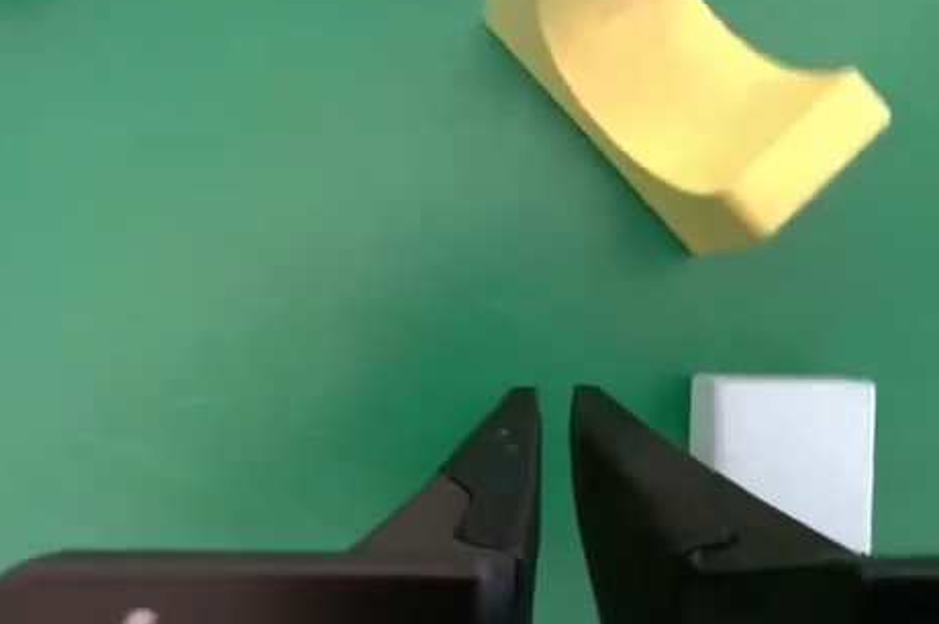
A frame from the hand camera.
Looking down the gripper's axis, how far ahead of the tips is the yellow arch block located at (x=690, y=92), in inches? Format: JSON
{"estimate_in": 1.0}
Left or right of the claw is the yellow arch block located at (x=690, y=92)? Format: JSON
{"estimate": "right"}
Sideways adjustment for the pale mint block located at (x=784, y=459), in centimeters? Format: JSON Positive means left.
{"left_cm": -3.9}
